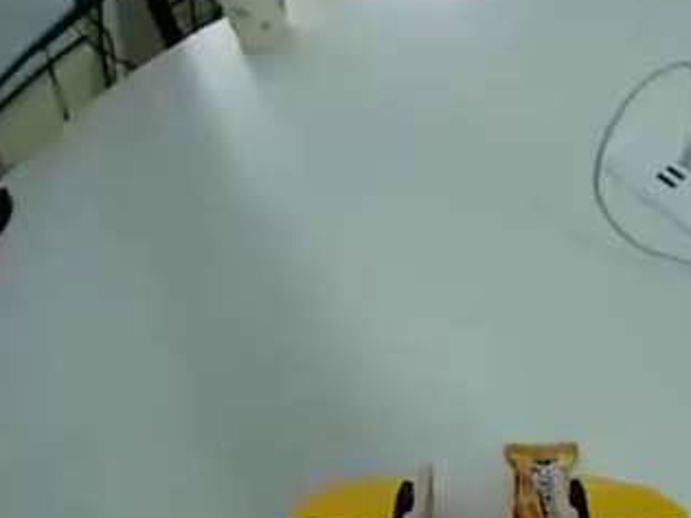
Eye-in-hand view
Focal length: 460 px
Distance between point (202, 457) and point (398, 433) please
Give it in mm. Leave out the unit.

94

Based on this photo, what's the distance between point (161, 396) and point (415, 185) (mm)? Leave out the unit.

178

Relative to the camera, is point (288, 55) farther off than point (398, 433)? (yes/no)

yes

